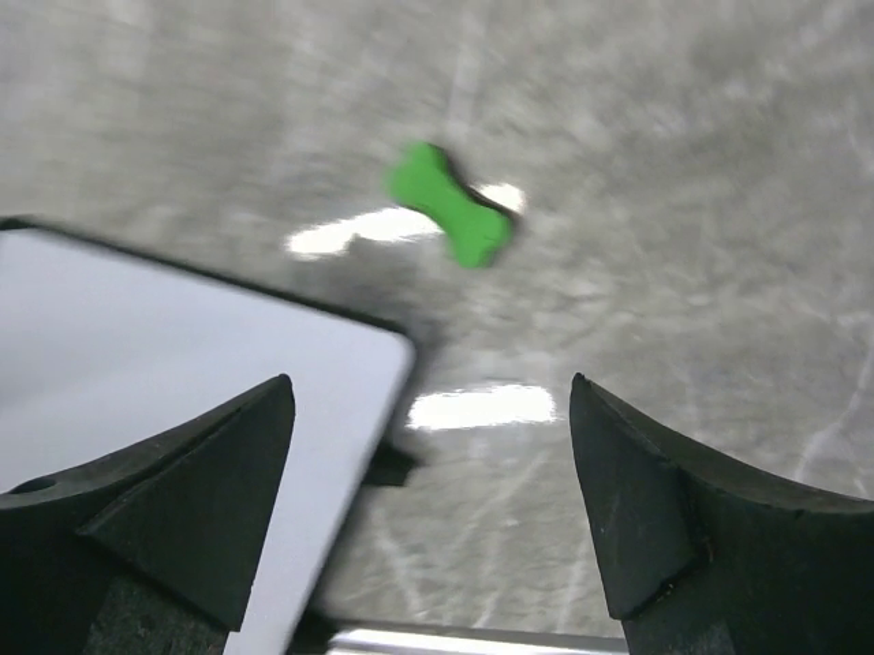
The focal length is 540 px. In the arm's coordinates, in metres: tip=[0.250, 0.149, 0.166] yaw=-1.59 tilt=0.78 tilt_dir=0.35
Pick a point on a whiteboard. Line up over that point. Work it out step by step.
Whiteboard: pixel (123, 347)
Going straight down, the gripper lands at: (540, 313)
Error right in the image ≈ -0.177 m
Error up in the image ≈ -0.008 m
Image right, in the arm's axes = (cos(yaw), sin(yaw)) = (cos(-1.59), sin(-1.59)) = (-0.019, -1.000)
Image up, in the arm's axes = (-sin(yaw), cos(yaw)) = (1.000, -0.019)
Move = error right × image right + error up × image up = -0.177 × (-0.019, -1.000) + (-0.008) × (1.000, -0.019) = (-0.005, 0.177) m
Goal = tip + move = (0.250, 0.149) + (-0.005, 0.177) = (0.245, 0.326) m
Length of the move = √((-0.005)² + 0.177²) = 0.177 m
Lined up already (within 0.02 m)? 0.177 ≥ 0.02, so no
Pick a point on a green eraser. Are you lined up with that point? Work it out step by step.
Green eraser: pixel (424, 183)
Going straight down, the gripper lands at: (540, 313)
Error right in the image ≈ -0.061 m
Error up in the image ≈ 0.072 m
Image right, in the arm's axes = (cos(yaw), sin(yaw)) = (cos(-1.59), sin(-1.59)) = (-0.019, -1.000)
Image up, in the arm's axes = (-sin(yaw), cos(yaw)) = (1.000, -0.019)
Move = error right × image right + error up × image up = -0.061 × (-0.019, -1.000) + 0.072 × (1.000, -0.019) = (0.073, 0.060) m
Goal = tip + move = (0.250, 0.149) + (0.073, 0.060) = (0.323, 0.209) m
Length of the move = √(0.073² + 0.060²) = 0.094 m
Lined up (within 0.02 m)? 0.094 ≥ 0.02, so no
